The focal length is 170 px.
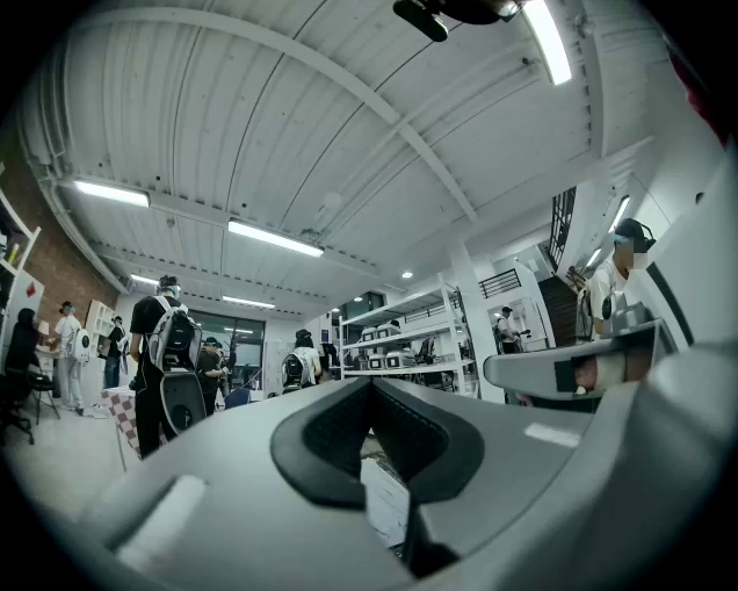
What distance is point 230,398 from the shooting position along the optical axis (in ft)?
5.955

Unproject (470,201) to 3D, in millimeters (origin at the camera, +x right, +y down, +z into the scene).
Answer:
(1397, -1283, 2022)

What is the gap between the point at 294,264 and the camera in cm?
311.7

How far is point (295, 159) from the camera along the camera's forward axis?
4.507ft

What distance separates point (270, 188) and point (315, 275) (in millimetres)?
2141

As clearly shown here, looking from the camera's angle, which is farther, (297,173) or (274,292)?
(274,292)

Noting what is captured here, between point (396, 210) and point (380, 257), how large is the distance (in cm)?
111.7

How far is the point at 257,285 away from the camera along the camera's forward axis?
3687 millimetres

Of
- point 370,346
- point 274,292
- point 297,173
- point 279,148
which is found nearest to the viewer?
point 279,148

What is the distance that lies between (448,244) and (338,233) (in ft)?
5.501

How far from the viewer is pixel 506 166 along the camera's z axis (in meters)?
1.457

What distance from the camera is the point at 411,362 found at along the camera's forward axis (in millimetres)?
2334

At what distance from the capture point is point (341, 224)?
2322mm

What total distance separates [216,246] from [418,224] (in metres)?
3.327

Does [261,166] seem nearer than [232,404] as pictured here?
Yes

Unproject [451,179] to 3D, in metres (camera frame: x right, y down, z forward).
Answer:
(0.873, -1.211, 1.522)

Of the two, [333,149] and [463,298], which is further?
[463,298]

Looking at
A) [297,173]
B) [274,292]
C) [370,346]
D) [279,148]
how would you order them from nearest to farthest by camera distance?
1. [279,148]
2. [297,173]
3. [370,346]
4. [274,292]

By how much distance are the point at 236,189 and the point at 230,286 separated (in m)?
2.712

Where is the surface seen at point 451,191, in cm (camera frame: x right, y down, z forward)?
(92.7, -115.9, 166.1)

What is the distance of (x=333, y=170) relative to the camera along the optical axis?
5.084 feet

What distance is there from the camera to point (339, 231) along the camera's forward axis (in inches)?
96.41

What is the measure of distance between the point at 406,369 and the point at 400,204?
2072 mm
